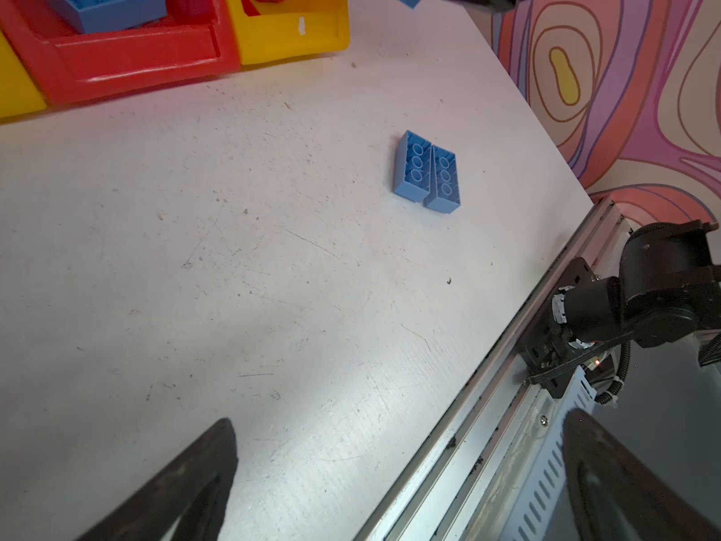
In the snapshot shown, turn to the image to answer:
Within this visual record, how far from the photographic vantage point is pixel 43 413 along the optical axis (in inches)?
6.64

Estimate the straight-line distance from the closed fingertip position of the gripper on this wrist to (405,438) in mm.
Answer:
165

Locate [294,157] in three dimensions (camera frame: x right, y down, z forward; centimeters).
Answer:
(-5.7, -9.4, 27.4)

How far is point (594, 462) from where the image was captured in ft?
0.24

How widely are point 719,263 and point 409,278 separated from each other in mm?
242

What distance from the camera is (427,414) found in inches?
9.94

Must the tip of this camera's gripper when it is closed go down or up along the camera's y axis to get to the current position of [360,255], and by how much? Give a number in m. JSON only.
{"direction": "up", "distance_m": 0.062}

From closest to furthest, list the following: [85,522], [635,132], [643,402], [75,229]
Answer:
[85,522] → [75,229] → [643,402] → [635,132]

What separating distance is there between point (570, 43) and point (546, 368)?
50.0 cm

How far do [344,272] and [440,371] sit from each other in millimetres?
119

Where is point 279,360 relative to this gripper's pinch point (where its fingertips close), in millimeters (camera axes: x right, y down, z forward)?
(-63, 10, 124)

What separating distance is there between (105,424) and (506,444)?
0.30 m

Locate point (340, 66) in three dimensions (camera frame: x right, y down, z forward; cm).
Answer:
(-2.0, -21.1, 33.3)

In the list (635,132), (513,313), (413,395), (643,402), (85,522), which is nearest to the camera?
(85,522)

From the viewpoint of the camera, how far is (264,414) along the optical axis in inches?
8.11

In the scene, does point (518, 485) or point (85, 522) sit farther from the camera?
point (518, 485)

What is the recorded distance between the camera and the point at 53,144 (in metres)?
0.21

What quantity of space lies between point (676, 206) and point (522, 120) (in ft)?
0.95

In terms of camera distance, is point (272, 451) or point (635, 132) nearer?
point (272, 451)

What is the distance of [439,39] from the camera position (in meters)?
0.44

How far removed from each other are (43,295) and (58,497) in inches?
3.81

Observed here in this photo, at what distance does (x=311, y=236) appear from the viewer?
10.16 inches

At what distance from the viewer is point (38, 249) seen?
0.19 meters

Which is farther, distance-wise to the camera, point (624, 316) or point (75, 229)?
point (624, 316)

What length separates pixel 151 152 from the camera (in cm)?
22.7

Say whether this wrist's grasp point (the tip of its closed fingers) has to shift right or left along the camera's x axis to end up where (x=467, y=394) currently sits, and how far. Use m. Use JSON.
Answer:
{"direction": "right", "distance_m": 0.094}

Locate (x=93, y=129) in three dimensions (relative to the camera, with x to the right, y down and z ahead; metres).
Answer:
(-0.178, -0.089, 0.217)
